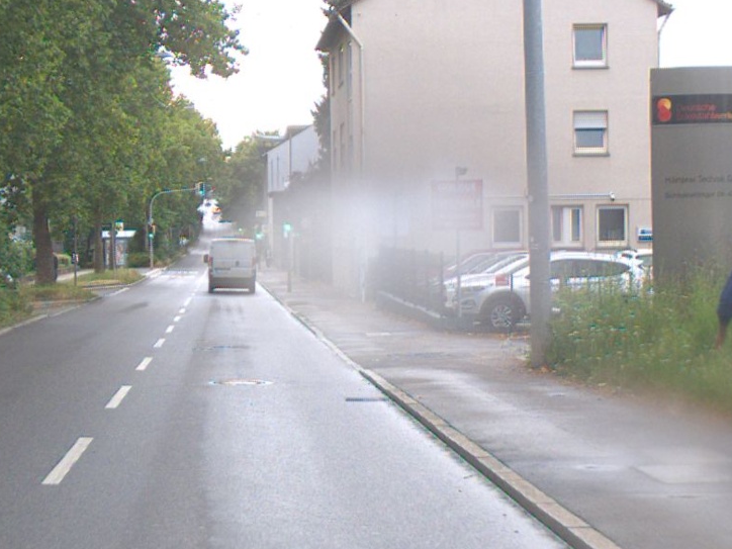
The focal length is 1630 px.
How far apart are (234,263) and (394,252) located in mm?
25063

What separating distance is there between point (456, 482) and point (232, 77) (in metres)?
54.2

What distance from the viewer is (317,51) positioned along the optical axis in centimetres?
6705

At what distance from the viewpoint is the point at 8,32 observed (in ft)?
103

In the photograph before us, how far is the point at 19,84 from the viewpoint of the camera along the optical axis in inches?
1481

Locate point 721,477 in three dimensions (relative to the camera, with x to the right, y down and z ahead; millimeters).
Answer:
(2413, 1319, 11276)

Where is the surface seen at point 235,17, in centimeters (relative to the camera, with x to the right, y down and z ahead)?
(-513, -956, 6339)

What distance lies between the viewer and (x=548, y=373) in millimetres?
21439

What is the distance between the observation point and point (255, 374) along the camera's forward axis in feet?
74.6

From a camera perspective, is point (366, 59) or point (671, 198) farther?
point (366, 59)

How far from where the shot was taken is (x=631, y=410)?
1606cm

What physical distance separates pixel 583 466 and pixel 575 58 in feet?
149

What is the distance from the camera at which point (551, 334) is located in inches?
881

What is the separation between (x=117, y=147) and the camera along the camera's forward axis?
67.8 m

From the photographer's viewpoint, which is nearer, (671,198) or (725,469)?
(725,469)

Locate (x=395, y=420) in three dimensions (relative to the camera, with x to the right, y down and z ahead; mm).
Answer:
(300, 1407, 16621)

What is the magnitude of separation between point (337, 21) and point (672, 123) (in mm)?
36052

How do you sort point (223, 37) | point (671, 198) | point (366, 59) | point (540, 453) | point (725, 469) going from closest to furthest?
point (725, 469) < point (540, 453) < point (671, 198) < point (366, 59) < point (223, 37)

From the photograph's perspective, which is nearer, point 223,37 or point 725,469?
point 725,469

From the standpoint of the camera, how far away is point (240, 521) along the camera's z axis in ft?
32.6

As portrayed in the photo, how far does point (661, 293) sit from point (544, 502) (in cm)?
1041

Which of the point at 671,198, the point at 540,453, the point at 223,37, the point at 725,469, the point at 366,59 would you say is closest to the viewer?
the point at 725,469

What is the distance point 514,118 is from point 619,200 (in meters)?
4.51
